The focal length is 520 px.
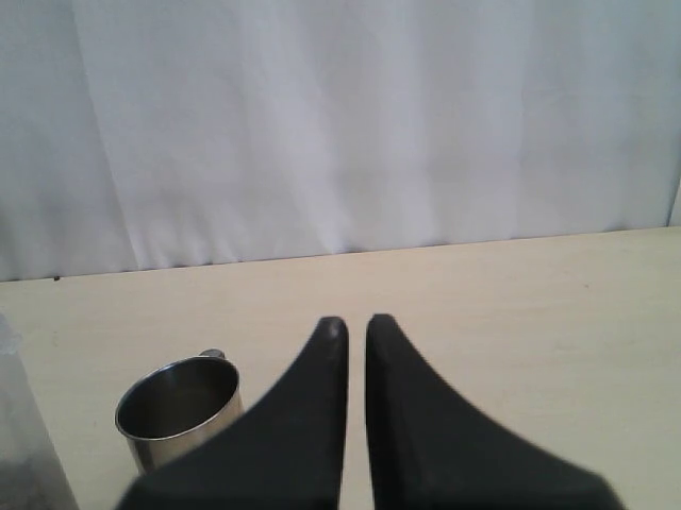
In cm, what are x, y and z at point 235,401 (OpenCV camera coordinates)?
(-7.1, 11.4, 35.8)

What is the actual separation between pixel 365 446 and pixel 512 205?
41.8cm

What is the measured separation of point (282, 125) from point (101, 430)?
39.7 centimetres

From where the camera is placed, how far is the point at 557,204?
696 mm

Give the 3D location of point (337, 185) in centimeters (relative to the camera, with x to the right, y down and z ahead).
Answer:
(-0.2, -6.4, 70.0)

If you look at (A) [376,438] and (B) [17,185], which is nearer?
(A) [376,438]

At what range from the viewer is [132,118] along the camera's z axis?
0.675 metres

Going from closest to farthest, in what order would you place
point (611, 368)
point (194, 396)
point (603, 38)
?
point (194, 396) → point (611, 368) → point (603, 38)

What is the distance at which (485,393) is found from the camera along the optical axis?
1.432 feet

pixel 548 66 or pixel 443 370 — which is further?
pixel 548 66

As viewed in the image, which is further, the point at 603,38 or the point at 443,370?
the point at 603,38

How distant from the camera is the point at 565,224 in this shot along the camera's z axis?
70.7 centimetres

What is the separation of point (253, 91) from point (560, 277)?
42.6 centimetres

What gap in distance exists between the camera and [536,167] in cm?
67.5

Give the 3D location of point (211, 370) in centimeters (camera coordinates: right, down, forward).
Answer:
(-9.6, 10.3, 39.4)

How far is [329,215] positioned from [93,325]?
324 millimetres

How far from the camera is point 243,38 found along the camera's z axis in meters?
0.625

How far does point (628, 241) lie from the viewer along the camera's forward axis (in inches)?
26.26

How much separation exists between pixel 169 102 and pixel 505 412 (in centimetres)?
52.3

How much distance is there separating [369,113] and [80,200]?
0.415 meters

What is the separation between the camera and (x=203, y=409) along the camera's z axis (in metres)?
0.405

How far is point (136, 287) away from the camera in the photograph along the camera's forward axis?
0.721 meters

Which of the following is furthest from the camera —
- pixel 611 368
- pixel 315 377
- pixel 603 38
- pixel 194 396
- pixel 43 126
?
pixel 43 126
